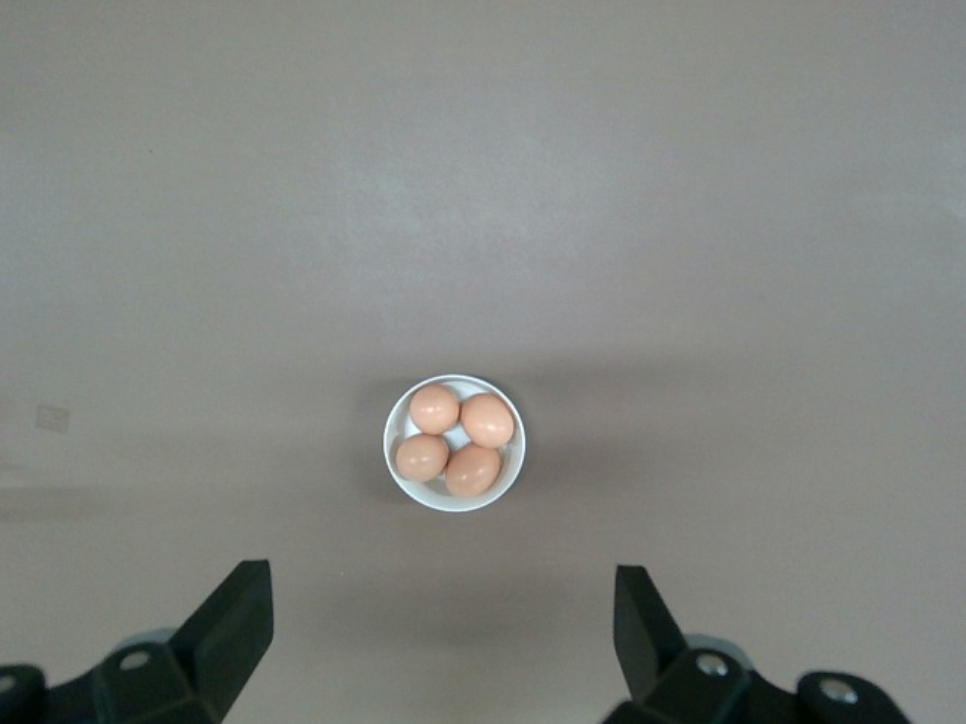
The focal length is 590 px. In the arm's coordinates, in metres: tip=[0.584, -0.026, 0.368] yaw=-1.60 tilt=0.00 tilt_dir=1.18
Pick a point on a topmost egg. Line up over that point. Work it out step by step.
Topmost egg: at (433, 406)
Where the gripper would land: (472, 386)
Error right in the image ≈ -0.032 m
Error up in the image ≈ -0.011 m
Image right, in the arm's axes = (cos(yaw), sin(yaw)) = (cos(-1.60), sin(-1.60)) = (-0.029, -1.000)
Image up, in the arm's axes = (-sin(yaw), cos(yaw)) = (1.000, -0.029)
Move = error right * image right + error up * image up = -0.032 * (-0.029, -1.000) + (-0.011) * (1.000, -0.029) = (-0.010, 0.032) m
New position = tip + move = (0.584, -0.026) + (-0.010, 0.032) = (0.574, 0.006) m
Length of the move = sqrt((-0.010)^2 + 0.032^2) = 0.034 m
Lined up to begin with (within 0.02 m)? 0.034 >= 0.02, so no
